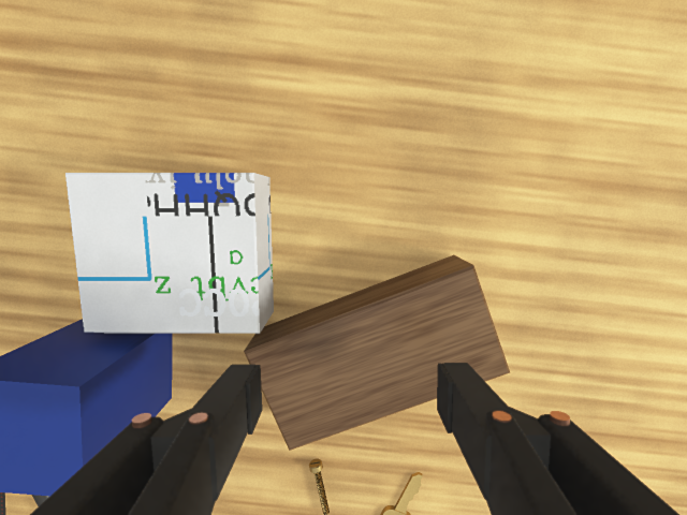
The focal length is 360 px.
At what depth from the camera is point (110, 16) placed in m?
0.173

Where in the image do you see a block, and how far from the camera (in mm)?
(375,351), 165 mm

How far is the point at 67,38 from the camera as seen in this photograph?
0.174 meters

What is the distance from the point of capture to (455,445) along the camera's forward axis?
20.8 cm

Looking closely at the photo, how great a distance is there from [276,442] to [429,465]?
0.090m

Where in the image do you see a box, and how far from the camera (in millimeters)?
(173, 251), 156 millimeters

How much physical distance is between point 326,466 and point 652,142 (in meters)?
0.244

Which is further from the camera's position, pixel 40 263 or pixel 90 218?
pixel 40 263

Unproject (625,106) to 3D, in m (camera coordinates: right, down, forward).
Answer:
(0.139, -0.074, 0.178)

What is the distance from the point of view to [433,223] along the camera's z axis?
0.187 metres

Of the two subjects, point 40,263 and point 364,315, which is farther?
point 40,263

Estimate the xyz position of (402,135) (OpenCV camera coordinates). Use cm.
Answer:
(2.9, -6.1, 18.1)

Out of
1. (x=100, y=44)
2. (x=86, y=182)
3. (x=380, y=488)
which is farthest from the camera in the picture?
(x=380, y=488)

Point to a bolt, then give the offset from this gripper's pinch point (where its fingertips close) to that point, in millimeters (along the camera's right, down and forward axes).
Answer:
[317, 469], offset (-17, 70, 66)

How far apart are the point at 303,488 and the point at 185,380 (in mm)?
94

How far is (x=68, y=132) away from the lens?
0.594 feet

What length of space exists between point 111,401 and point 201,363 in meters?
0.055

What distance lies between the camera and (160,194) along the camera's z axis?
0.153 m

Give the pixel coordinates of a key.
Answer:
[405,497]

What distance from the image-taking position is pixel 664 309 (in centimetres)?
19.4

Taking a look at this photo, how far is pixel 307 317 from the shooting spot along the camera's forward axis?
181 millimetres
